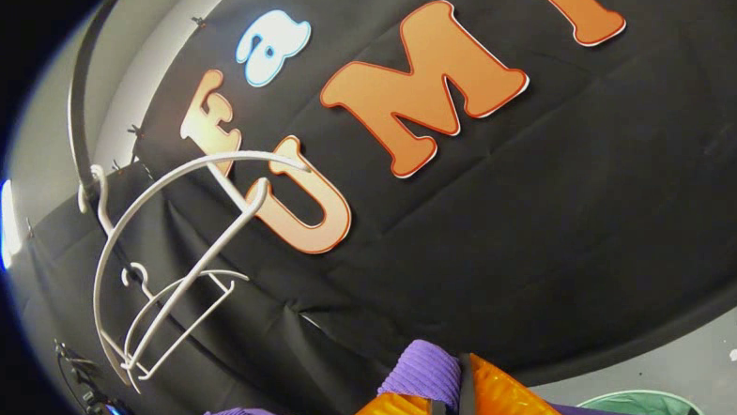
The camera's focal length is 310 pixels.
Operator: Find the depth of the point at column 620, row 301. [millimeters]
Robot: 593 millimeters
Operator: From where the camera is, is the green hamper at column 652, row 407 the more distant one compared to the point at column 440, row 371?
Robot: yes
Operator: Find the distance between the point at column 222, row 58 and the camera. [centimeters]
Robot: 75.7 centimeters
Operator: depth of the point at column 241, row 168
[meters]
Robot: 0.818 meters
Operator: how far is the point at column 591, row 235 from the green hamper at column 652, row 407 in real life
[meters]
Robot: 0.504 meters
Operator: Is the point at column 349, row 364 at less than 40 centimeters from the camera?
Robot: no
